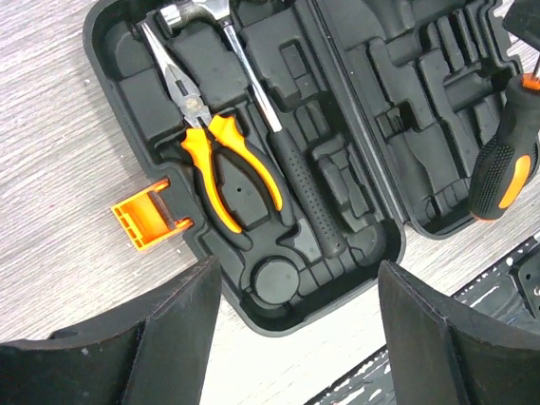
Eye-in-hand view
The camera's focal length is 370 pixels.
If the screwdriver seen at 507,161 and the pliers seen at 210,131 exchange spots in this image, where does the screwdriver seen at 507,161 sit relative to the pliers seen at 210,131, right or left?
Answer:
Left
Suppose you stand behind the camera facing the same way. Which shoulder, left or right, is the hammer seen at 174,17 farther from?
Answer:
Right
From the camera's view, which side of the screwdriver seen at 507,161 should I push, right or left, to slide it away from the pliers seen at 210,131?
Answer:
Left
